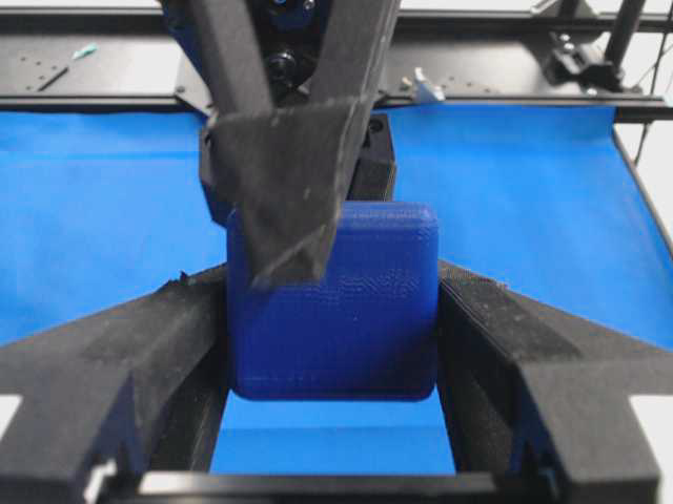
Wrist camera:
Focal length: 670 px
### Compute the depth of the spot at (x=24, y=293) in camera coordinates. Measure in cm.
Roughly 49.4 centimetres from the viewpoint.

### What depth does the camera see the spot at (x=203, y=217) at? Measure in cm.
Estimated at 55.0 centimetres.

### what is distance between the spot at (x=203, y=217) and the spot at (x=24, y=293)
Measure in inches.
Around 5.8 inches.

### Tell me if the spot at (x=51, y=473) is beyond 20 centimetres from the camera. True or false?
false

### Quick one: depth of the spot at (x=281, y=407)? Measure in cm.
That's 43.7 centimetres.

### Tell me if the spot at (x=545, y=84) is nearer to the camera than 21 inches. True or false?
false

